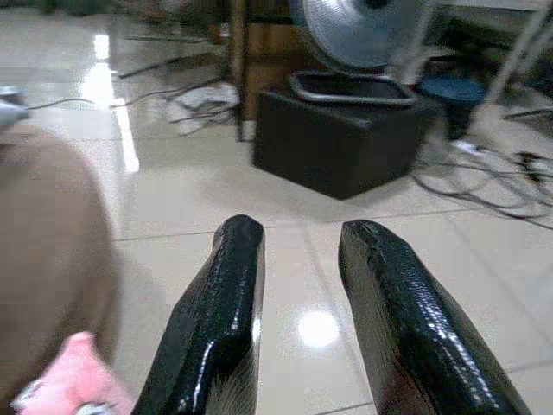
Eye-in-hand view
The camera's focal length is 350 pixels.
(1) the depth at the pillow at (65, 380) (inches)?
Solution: 17.3 inches
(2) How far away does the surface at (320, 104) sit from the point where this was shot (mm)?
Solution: 1024 millimetres
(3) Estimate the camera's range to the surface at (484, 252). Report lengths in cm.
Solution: 105.6 centimetres
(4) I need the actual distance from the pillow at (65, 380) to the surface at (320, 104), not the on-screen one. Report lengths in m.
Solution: 0.873 metres
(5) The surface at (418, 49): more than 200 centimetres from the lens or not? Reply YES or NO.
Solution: NO
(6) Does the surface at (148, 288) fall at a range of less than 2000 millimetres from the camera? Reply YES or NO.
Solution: YES
